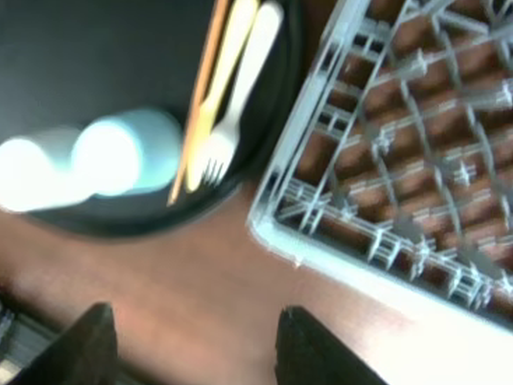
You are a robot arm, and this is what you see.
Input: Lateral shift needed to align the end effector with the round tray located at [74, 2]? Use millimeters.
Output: Left by 117 mm
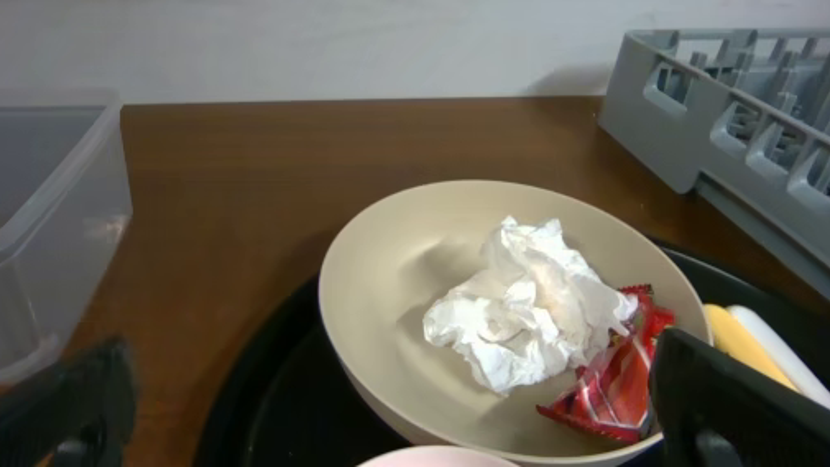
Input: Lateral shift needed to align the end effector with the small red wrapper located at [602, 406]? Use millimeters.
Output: Right by 93 mm
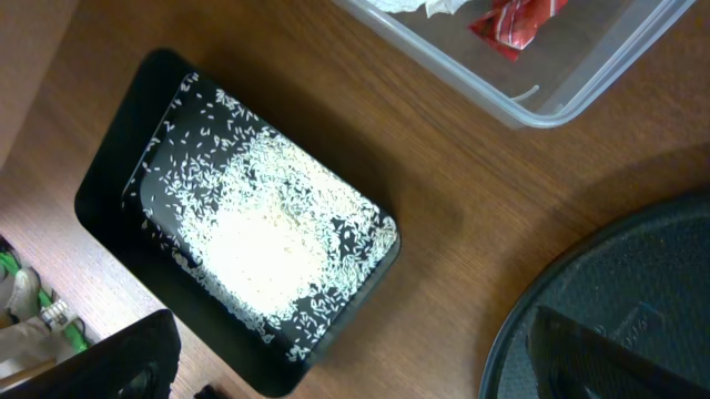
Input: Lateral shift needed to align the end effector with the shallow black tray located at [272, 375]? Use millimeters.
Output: Left by 73 mm
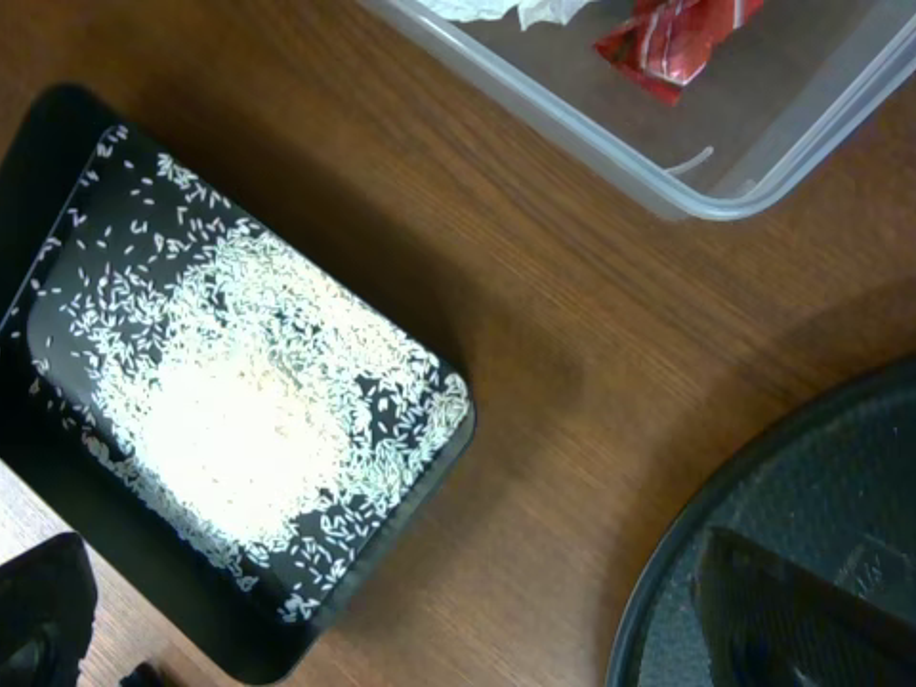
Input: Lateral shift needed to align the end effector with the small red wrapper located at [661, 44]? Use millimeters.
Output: Right by 101 mm
